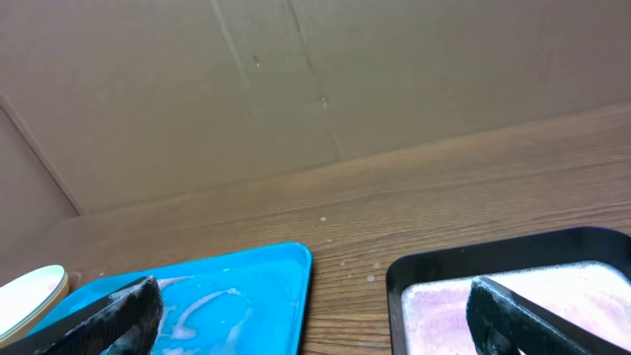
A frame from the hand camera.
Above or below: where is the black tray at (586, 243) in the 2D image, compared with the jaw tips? Above
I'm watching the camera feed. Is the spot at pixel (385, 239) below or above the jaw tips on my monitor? Above
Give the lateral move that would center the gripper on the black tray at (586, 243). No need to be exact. 9 inches right
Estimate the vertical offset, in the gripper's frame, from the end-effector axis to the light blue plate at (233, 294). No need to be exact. 9 inches down
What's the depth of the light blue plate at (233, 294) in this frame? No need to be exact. About 15 inches
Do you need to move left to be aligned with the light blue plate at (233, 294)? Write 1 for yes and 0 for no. 1
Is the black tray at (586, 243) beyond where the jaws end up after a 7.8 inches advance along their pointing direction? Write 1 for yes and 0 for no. 0
